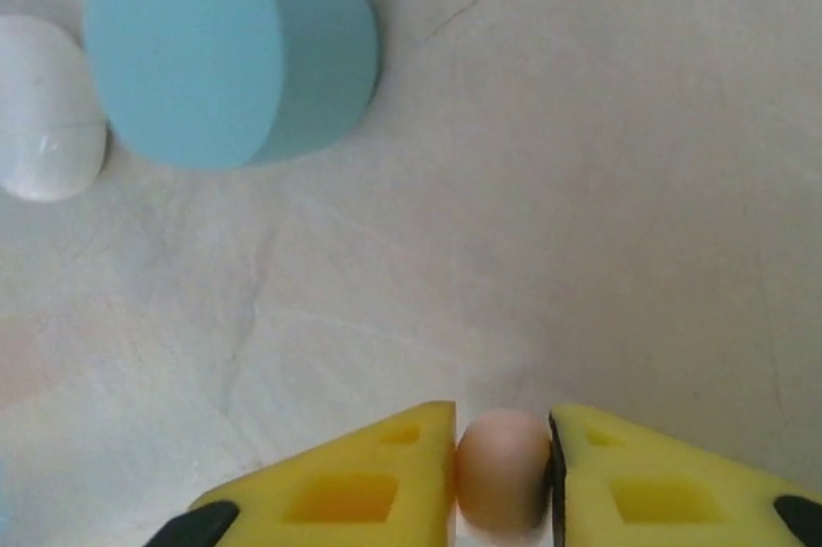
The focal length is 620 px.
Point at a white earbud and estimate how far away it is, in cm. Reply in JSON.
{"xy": [44, 130], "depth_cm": 15.3}
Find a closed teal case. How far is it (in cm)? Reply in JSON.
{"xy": [231, 40], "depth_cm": 9.2}
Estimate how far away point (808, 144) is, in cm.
7.4
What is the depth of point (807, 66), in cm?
7.3
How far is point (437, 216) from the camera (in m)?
0.109
